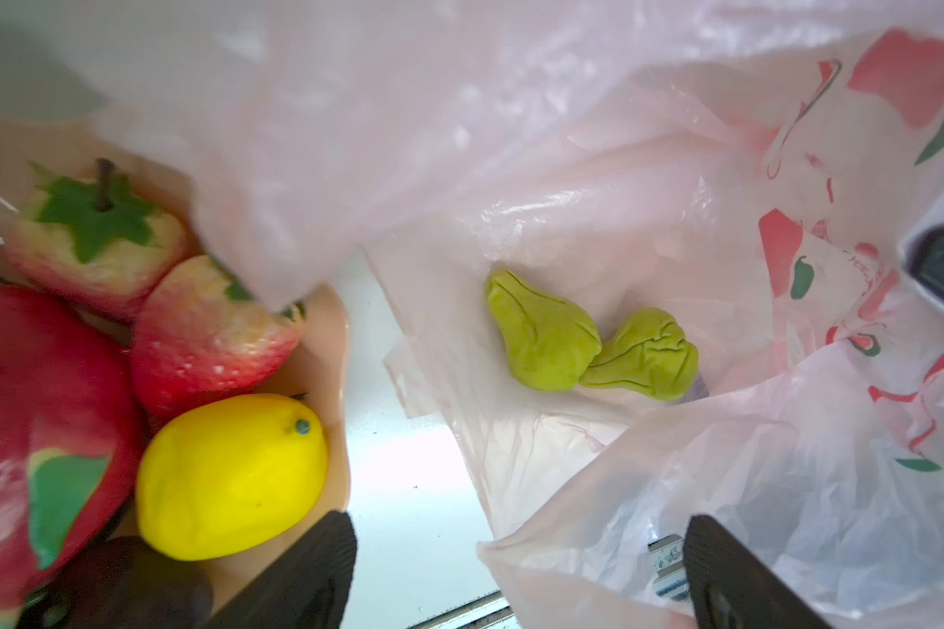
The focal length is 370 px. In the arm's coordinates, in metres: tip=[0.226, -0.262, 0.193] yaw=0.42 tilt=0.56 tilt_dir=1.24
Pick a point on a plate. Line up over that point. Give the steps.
Plate: at (337, 351)
Where the gripper would land: (419, 382)
Error right in the image: about -0.047 m
Error up in the image: about 0.031 m
Image right, in the arm's axes = (cos(yaw), sin(yaw)) = (cos(0.42), sin(0.42)) = (0.913, 0.408)
Image up, in the arm's axes = (-sin(yaw), cos(yaw)) = (-0.408, 0.913)
Move = error right * image right + error up * image up = -0.047 * (0.913, 0.408) + 0.031 * (-0.408, 0.913) = (-0.056, 0.009) m
Target = tip + move = (0.226, -0.262) + (-0.056, 0.009) = (0.170, -0.253) m
Distance to move = sqrt((-0.056)^2 + 0.009^2) = 0.057 m
Lined up before moving (within 0.02 m)? 0.057 >= 0.02, so no
